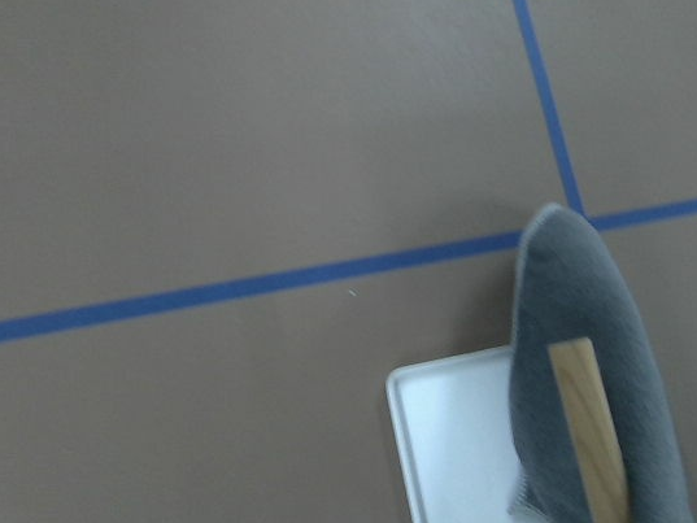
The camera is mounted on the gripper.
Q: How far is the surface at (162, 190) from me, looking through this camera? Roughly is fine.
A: 13 inches
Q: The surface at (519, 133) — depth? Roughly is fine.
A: 15 inches
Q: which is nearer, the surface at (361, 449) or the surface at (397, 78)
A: the surface at (361, 449)
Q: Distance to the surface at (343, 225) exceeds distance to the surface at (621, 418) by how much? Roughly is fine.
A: 4 inches
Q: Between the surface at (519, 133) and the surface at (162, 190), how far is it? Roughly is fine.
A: 9 inches
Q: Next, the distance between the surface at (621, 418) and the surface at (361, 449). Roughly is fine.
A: 5 inches
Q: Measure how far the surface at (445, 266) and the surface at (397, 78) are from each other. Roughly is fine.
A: 5 inches
